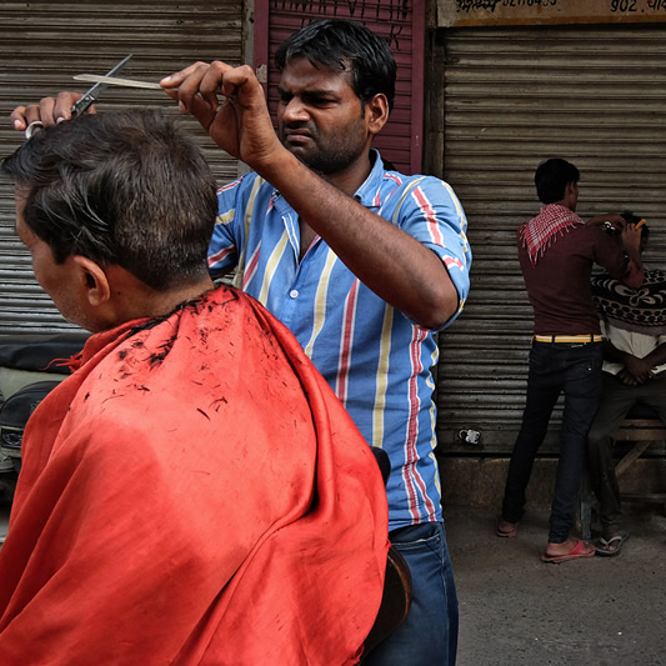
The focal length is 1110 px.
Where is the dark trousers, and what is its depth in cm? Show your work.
Position in the image: (575, 426)
Opposite edges: (547, 539), (570, 344)
Size in the image = √((570 - 547)² + (539 - 344)²) = 196 px
Physical size ≈ 86.8 cm
Distance = focal length × physical size / size in the image = 1110 × 86.8 / 196 = 491.6 cm
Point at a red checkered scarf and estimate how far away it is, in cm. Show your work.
Position in the image: (546, 229)
Opposite edges: (524, 246), (570, 210)
Size in the image = √((570 - 524)² + (246 - 210)²) = 58 px
Physical size ≈ 26.1 cm
Distance = focal length × physical size / size in the image = 1110 × 26.1 / 58 = 499.5 cm
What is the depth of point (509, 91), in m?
5.329
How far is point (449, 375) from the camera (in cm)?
541.0
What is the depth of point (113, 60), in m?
5.142
